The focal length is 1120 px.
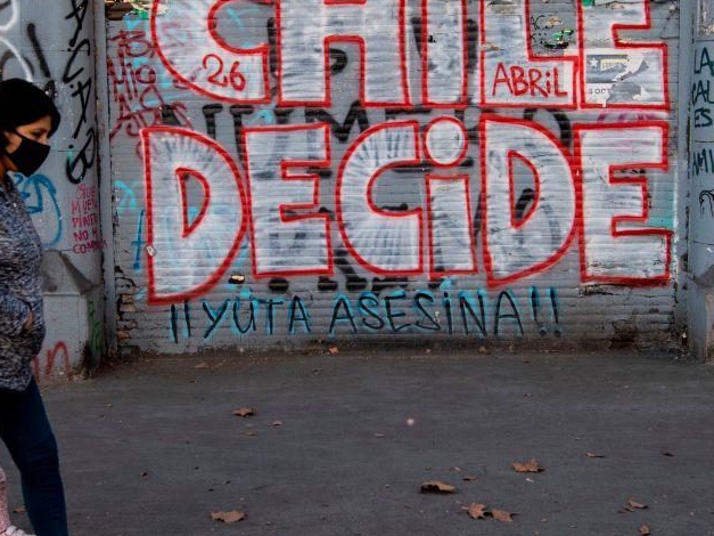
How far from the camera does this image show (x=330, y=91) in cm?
816

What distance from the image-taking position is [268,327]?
27.3 feet

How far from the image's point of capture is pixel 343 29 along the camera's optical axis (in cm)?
811

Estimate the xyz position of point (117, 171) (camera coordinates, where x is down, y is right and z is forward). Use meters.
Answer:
(-0.71, -1.76, 8.16)

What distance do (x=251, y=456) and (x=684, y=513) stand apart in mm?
2250

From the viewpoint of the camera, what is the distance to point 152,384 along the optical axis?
25.2 ft

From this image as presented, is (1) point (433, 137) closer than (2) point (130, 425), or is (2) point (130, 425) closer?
(2) point (130, 425)

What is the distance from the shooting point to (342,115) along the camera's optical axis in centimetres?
818

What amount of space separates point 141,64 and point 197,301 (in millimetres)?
1785

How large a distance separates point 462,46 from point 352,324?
2.20m

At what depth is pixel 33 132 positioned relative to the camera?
391 centimetres

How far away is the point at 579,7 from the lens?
8.15 meters

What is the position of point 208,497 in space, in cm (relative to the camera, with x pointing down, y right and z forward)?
(110, -71, 536)

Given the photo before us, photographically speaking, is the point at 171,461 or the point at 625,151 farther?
the point at 625,151

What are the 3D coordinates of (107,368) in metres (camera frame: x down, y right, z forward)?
(0.73, -1.82, 8.12)

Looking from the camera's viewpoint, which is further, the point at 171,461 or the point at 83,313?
the point at 83,313

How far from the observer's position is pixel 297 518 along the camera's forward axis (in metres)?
5.05

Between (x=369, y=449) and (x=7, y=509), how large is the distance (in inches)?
79.0

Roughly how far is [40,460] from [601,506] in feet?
8.36

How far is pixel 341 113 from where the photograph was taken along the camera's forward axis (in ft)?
26.8

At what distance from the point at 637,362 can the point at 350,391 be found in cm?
216
